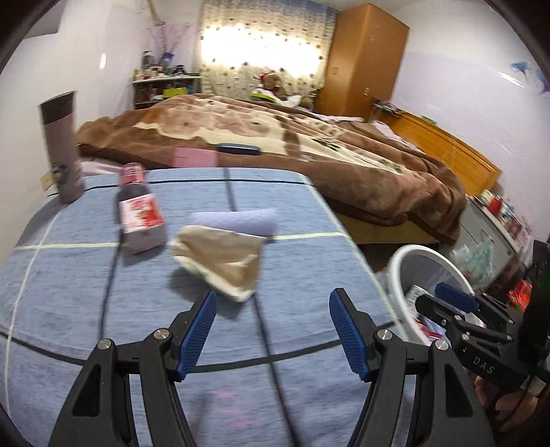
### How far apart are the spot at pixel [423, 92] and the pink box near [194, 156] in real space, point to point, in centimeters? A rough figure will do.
207 centimeters

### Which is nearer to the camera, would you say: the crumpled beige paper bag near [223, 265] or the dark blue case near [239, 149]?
the crumpled beige paper bag

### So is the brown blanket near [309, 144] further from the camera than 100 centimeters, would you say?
no

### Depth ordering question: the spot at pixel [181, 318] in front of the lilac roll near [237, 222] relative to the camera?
yes

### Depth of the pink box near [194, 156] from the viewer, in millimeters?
418 millimeters

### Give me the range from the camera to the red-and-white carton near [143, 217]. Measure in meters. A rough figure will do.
0.22 meters

